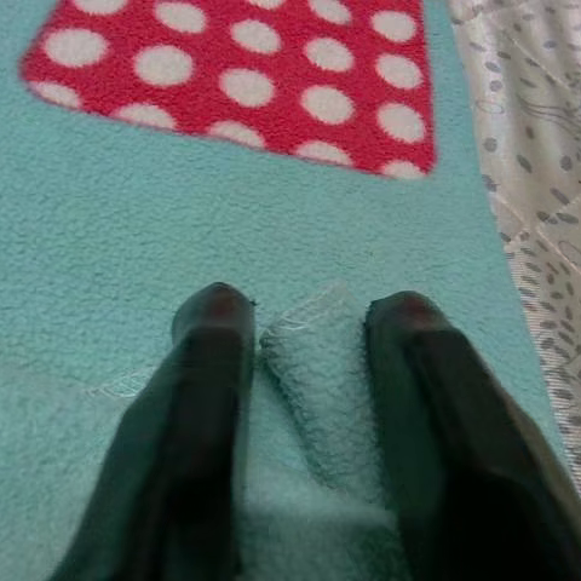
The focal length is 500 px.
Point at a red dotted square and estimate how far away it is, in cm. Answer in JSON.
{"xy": [312, 79], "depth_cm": 17.1}
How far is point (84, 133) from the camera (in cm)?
13.1
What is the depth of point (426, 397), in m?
0.07
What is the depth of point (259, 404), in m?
0.10
